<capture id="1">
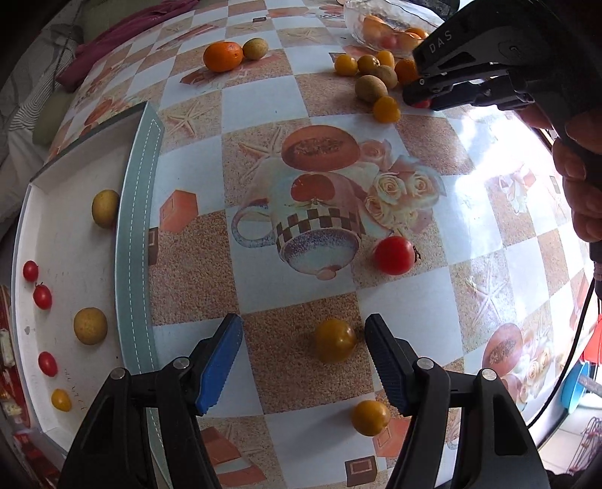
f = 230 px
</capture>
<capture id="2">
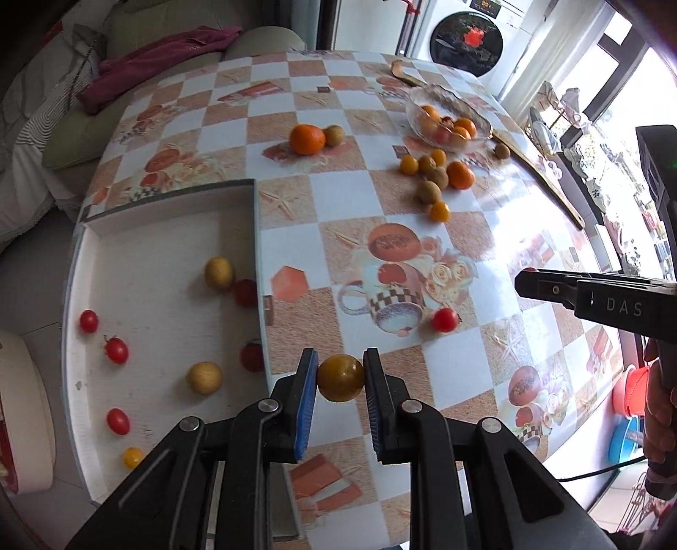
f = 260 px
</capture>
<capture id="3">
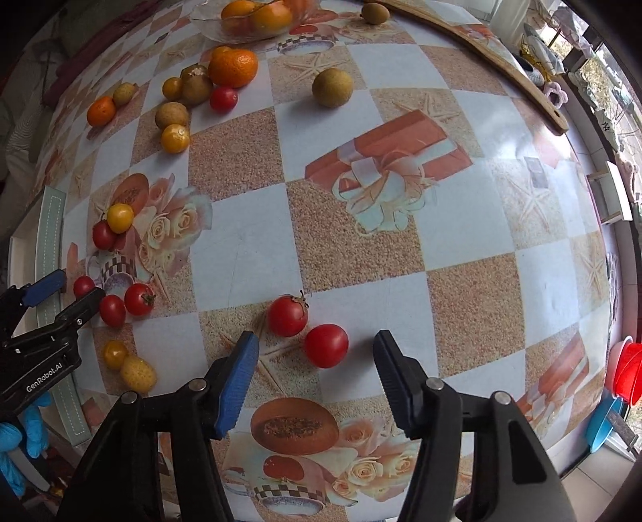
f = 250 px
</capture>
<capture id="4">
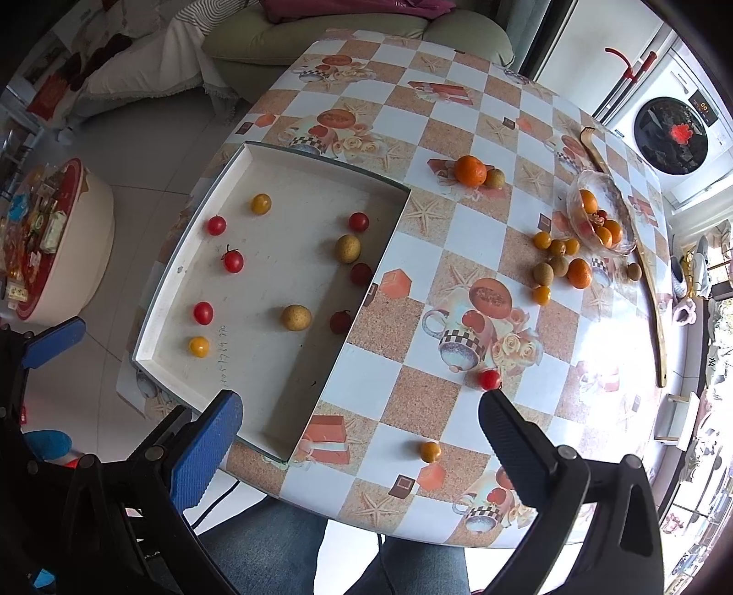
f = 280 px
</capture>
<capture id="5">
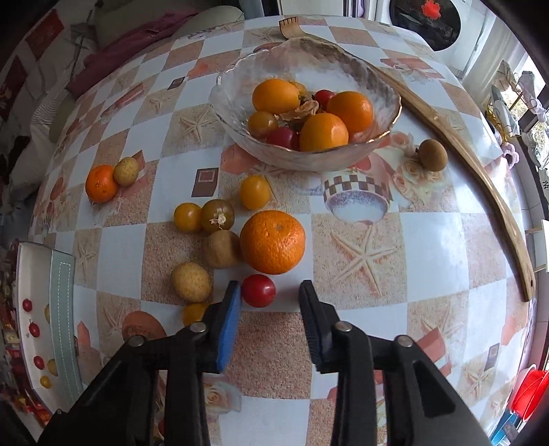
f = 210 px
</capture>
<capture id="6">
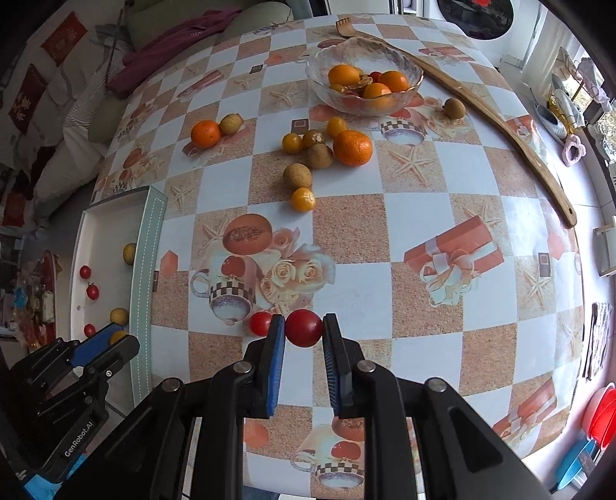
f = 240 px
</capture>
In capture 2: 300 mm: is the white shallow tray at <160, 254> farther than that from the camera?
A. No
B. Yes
A.
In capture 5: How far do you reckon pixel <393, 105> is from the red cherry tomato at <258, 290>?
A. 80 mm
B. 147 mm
B.
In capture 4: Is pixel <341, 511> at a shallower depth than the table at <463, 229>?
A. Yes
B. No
A.
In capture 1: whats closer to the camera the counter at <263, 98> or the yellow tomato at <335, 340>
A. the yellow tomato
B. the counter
A.
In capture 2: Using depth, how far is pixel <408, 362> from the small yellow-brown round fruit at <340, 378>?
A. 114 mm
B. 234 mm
A.
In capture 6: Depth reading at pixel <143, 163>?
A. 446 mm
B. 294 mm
B.
